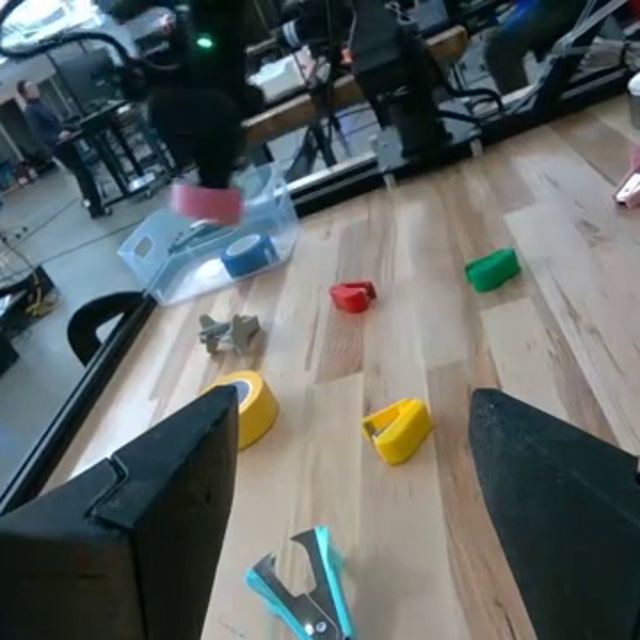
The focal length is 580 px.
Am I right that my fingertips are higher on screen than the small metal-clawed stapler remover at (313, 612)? yes
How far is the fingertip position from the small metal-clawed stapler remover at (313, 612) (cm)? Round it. 18
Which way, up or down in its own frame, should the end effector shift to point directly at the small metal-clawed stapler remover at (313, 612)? down
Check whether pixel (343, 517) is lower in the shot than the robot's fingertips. yes
